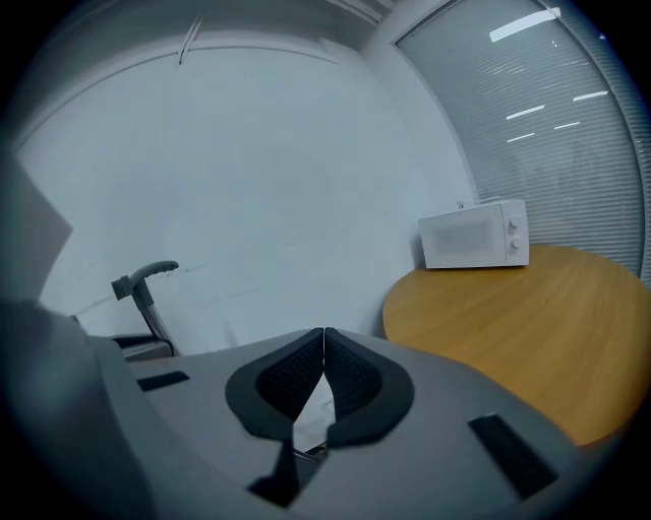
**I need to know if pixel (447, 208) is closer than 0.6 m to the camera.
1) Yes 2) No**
2)

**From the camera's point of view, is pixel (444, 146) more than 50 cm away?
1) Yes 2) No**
1)

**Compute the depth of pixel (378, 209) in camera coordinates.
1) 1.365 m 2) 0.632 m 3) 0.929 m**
2)

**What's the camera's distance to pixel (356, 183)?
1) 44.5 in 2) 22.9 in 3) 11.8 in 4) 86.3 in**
2)

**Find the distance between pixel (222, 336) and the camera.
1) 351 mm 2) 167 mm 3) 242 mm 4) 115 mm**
1)

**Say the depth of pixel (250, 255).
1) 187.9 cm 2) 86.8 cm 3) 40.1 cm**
3)

